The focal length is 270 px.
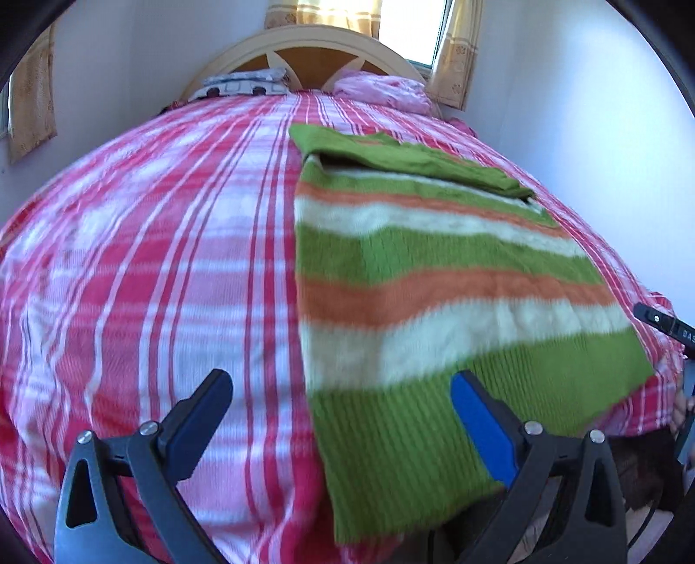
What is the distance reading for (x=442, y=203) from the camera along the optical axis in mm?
262

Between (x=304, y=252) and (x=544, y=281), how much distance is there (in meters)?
0.22

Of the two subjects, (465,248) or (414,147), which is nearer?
(465,248)

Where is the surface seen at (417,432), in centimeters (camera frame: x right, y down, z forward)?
(3.8, 6.6, 11.4)

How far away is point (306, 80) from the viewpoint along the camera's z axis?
4.412 ft

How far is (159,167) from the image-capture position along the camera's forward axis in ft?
0.97

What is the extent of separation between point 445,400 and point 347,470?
62 mm

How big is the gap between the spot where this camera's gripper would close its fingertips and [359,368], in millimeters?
12

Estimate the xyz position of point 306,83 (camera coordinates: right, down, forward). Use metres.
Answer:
(-0.222, -1.435, 1.362)

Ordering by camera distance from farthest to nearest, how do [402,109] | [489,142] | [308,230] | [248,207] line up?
[489,142]
[402,109]
[248,207]
[308,230]

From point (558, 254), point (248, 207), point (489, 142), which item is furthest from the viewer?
point (489, 142)

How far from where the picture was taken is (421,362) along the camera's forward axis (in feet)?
0.46

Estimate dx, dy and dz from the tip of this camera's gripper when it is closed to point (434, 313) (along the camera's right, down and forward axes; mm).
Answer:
(59, -24, 28)

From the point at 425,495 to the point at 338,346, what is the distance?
3.57 inches

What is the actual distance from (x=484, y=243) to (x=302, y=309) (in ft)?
0.58

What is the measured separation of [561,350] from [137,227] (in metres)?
0.38

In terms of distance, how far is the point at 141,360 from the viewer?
0.385 feet

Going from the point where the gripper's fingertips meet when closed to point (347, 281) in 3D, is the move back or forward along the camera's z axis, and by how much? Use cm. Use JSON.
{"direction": "forward", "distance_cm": 4.2}

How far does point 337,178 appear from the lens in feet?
0.91

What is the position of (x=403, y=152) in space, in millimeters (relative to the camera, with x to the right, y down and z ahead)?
(98, -221, 358)

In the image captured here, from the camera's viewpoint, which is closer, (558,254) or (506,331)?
(506,331)

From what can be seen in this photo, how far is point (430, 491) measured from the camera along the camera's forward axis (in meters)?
0.10

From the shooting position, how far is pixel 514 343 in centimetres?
15.0

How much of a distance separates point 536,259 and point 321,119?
579 millimetres

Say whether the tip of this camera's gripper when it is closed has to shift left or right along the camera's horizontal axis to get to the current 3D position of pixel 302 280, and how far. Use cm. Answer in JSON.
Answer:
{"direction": "left", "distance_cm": 2.3}

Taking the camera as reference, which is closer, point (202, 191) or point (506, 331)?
point (506, 331)

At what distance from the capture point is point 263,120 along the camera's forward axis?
494 millimetres
